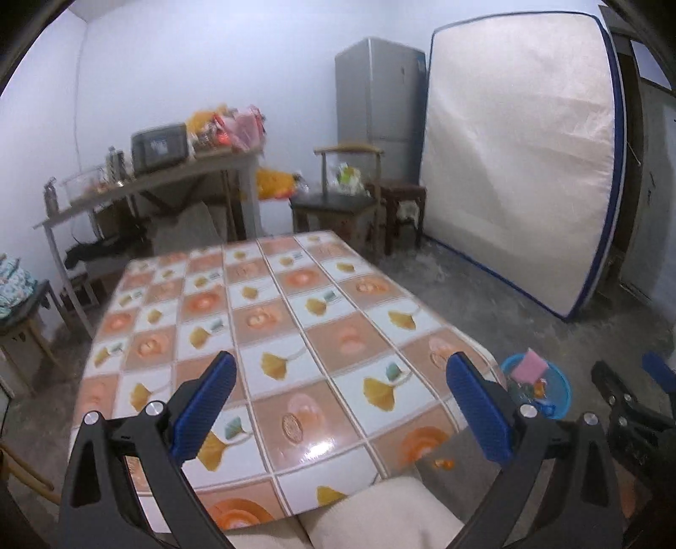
**Any idea how far the surface at (434, 223) is from the surface at (536, 155)? Report lengths in cm.**
approximately 96.8 cm

**Report the point-to-point distance between the surface at (373, 118) and the surface at (398, 423). Report lengths in cm.**
approximately 201.9 cm

**I need to know which is nearer the camera, the surface at (398, 423) or the surface at (373, 118).**
the surface at (398, 423)

**Find the real distance, not the image one, between the surface at (281, 295) and the surface at (313, 162). Report lengths in cm.**
approximately 215.9 cm

**Guess how far the surface at (281, 295) is from the lens. Report lengths in cm.**
approximately 46.8 cm

**what is distance of the surface at (298, 485) to the camera
Report lengths in cm.**
approximately 19.1 cm

**Please tell me the depth of the surface at (313, 162) as seen from the camera. Report lengths in cm.**
approximately 227.4 cm

**The surface at (536, 155) — depth? Report lengths in cm.**
approximately 98.1 cm

